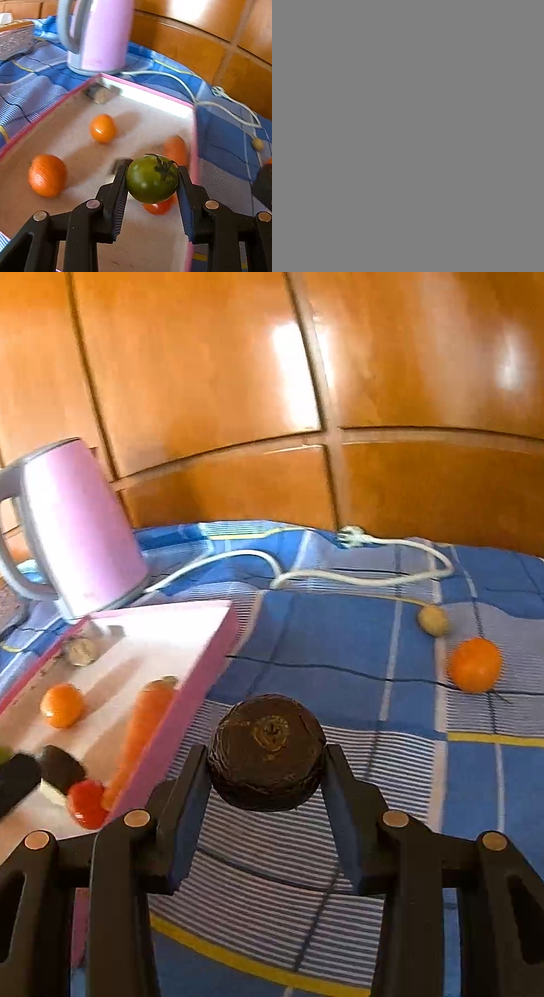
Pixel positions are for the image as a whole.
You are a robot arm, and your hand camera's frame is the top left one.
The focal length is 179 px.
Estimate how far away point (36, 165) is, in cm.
12.5
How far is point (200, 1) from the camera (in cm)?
41.1
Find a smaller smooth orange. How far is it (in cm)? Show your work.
Pixel: (102, 128)
Endpoints: (103, 113), (103, 144)
Size in pixels = 144 − 113 = 31 px
Physical size ≈ 3.7 cm
Distance = focal length × physical size ÷ size in pixels = 179 × 3.7 ÷ 31 = 21.4 cm
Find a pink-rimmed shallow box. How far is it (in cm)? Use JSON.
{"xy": [147, 90], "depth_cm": 32.3}
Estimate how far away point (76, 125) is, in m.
0.231
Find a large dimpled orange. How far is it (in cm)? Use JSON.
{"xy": [47, 175], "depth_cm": 12.4}
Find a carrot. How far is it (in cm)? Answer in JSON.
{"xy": [175, 150], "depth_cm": 21.1}
